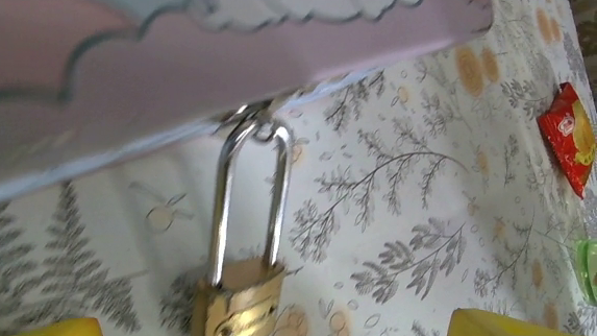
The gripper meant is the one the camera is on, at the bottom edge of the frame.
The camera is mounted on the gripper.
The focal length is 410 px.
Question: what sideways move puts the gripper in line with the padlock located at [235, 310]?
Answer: 1cm left

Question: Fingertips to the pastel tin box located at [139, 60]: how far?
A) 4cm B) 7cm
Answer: B)

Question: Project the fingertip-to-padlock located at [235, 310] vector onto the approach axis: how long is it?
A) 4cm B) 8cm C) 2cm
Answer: C)

